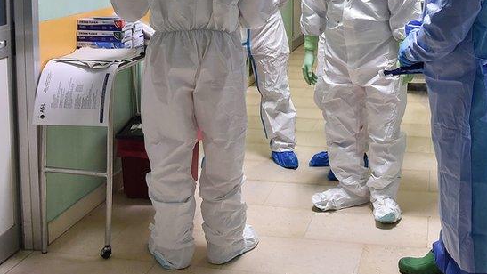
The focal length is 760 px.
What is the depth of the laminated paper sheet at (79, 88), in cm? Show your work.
Opposite edges: (36, 93), (109, 93)
Actual size ≈ 29.7 cm
Size in the image = 109 - 36 = 73 px
Depth = focal length · actual size / size in the image = 760 · 29.7 / 73 = 309.2 cm
